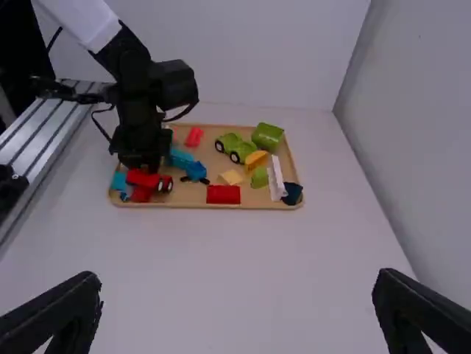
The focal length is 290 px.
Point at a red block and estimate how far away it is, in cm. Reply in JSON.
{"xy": [218, 195], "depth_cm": 54.6}
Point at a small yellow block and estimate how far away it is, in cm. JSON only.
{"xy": [231, 177], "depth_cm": 58.7}
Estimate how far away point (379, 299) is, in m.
0.092
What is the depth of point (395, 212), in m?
0.593
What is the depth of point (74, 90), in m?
0.729
